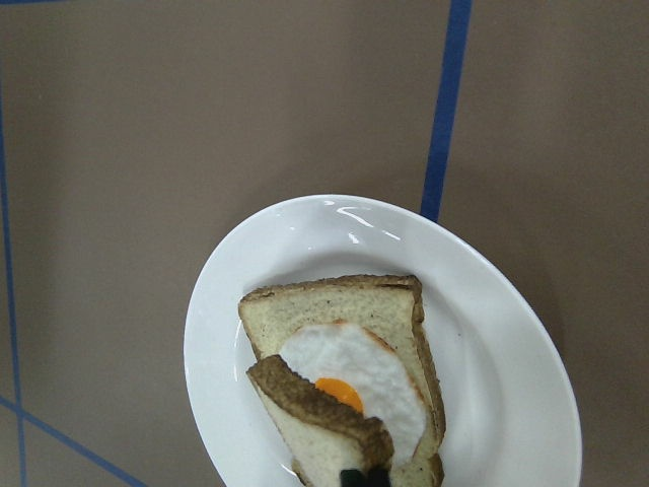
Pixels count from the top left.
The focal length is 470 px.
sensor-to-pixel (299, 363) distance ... 25.8 cm
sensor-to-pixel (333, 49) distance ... 25.2 cm
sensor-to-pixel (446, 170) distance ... 23.5 cm
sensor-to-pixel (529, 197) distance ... 21.9 cm
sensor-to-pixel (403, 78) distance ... 23.7 cm
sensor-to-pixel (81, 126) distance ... 35.7 cm
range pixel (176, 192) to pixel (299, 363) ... 14.9 cm
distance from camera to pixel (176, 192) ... 32.2 cm
